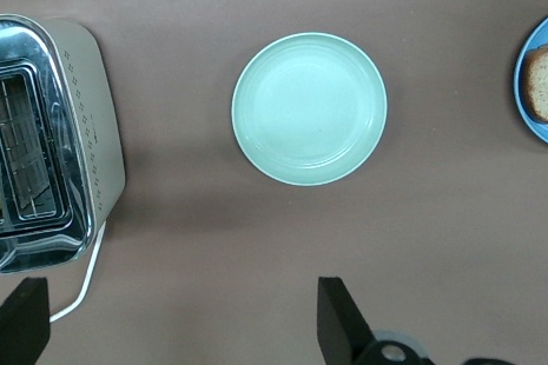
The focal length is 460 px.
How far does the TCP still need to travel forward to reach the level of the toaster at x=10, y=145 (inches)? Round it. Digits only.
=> 11
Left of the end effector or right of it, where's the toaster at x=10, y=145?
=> left
